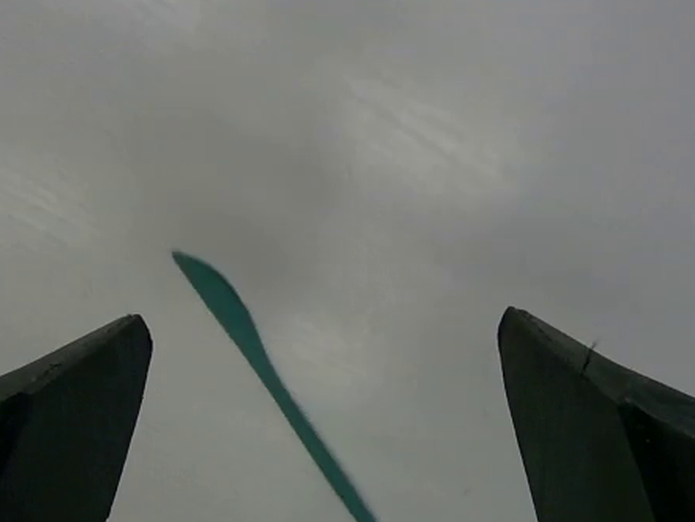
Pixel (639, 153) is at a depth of 27 centimetres.
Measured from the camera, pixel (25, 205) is 25 centimetres away.
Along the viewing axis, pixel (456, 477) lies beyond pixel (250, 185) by 6 centimetres.
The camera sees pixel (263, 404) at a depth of 29 centimetres.
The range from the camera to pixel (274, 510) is 31 centimetres.
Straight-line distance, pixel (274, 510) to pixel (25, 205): 18 centimetres.
